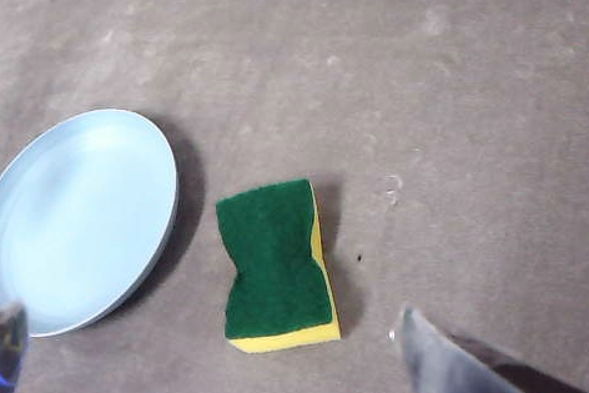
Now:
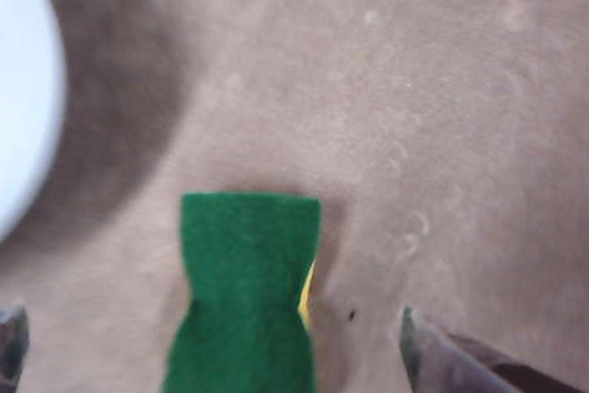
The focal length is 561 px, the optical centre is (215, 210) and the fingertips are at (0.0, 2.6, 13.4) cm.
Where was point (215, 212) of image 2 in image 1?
[237, 207]
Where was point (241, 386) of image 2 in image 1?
[277, 310]
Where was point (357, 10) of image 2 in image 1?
[321, 59]
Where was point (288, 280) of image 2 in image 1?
[297, 235]
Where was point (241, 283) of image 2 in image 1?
[264, 246]
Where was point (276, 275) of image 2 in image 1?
[287, 234]
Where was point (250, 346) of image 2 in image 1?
[277, 283]
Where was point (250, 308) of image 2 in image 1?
[273, 260]
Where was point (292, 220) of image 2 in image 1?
[291, 195]
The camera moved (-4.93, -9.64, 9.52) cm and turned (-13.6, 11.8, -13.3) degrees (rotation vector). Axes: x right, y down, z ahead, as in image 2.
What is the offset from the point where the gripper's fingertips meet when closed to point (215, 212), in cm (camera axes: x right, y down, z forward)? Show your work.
Match in image 1: (237, 207)
Lens distortion: small
With the camera's turn undone = (237, 207) rotated by (13.6, -11.8, 13.3) degrees = (136, 63)
Parallax in y = 63 - 212 = -149 px
Pixels from centre = 63 - 210 = -147 px
Depth = (focal length * move down - pixels from centre * move ahead) / parallax = (561 * (-9.64) - (-147) * 9.52) / (-149) = (-5408.04 - (-1399.44)) / (-149) = -4008.6 / (-149) = 26.9 cm
Right of the camera = (x - centre x) * depth / focal length = (215 - 215) * 26.9 / 561 = 0.0 cm
Down from the camera = (y - centre y) * depth / focal length = (212 - 210) * 26.9 / 561 = 0.1 cm
Offset = (right, down, depth) - fingertips = (0.0, 0.1, 26.9) - (0.0, 2.6, 13.4) = (0.0, -2.5, 13.5) cm
Between the fingers? no
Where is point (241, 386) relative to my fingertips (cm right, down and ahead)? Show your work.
Match in image 1: (277, 310)
Lens distortion: small
With the camera's turn undone = (277, 310) rotated by (13.6, -11.8, 13.3) degrees = (152, 175)
Parallax in y = 175 - 386 = -211 px
Pixels from centre = 175 - 210 = -35 px
Depth = (focal length * move down - pixels from centre * move ahead) / parallax = (561 * (-9.64) - (-35) * 9.52) / (-211) = (-5408.04 - (-333.2)) / (-211) = -5074.84 / (-211) = 24.1 cm
Right of the camera = (x - centre x) * depth / focal length = (241 - 215) * 24.1 / 561 = 1.1 cm
Down from the camera = (y - centre y) * depth / focal length = (386 - 210) * 24.1 / 561 = 7.6 cm
Offset = (right, down, depth) - fingertips = (1.1, 7.6, 24.1) - (0.0, 2.6, 13.4) = (1.1, 5.0, 10.7) cm
Between the fingers? no
